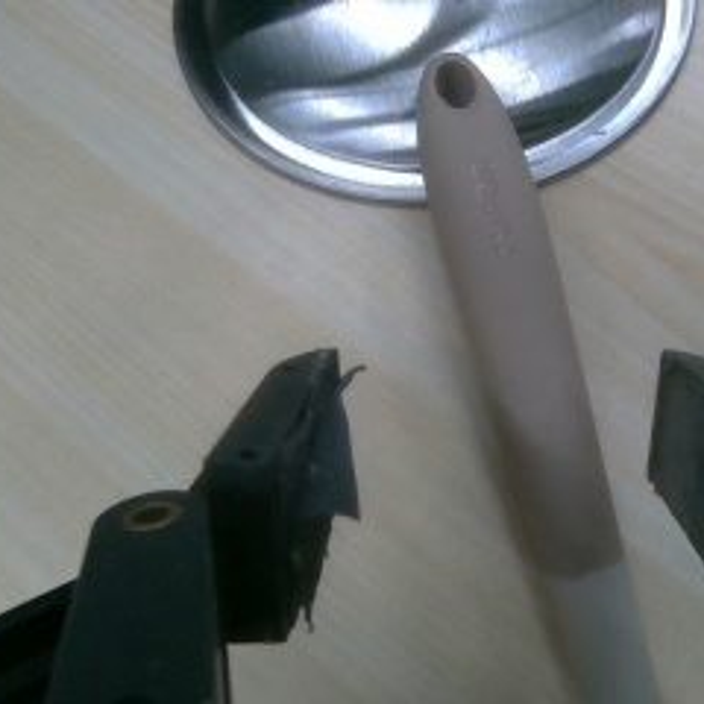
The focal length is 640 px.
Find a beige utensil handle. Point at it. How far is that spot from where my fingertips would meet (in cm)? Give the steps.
Where the fingertips would meet: pixel (489, 389), depth ≈ 11.2 cm
Beige utensil handle: pixel (508, 294), depth ≈ 13.1 cm
Forward = object depth - fingertip depth = 13.1 - 11.2 = 1.9 cm
Right of the fingertips ≈ 0.5 cm
Down from the fingertips ≈ -1.8 cm
Distance = √(forward² + right² + down²) = √(1.9² + 0.5² + (-1.8)²) = 2.7 cm
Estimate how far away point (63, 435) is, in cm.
14.8
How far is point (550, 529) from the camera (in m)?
0.124
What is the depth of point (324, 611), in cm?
13.2
